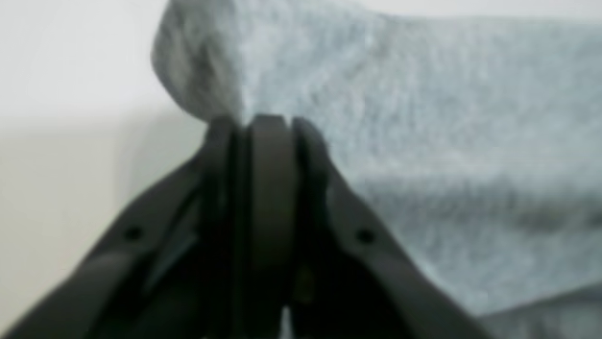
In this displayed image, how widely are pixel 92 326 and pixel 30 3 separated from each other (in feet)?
0.850

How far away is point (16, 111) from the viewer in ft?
0.797

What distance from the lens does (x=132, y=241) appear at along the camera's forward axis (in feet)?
0.273

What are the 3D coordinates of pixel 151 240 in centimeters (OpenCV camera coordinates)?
(-2.4, 1.1, 8.2)

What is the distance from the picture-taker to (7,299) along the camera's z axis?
0.685ft

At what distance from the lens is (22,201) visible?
22.5 cm

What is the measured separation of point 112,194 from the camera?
0.219 m

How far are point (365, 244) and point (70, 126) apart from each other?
194 millimetres

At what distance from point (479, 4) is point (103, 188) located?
0.587 ft

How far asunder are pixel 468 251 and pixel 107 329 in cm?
13.0

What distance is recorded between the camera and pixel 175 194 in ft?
0.308

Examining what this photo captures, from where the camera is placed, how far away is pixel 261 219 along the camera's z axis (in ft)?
0.310

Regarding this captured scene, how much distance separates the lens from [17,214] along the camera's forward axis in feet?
0.730

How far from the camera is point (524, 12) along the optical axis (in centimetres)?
22.7

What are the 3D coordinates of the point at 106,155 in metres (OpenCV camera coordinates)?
(-0.087, -0.006, 0.227)

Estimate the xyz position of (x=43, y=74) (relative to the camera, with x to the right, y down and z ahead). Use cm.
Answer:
(-12.7, -4.7, 24.9)
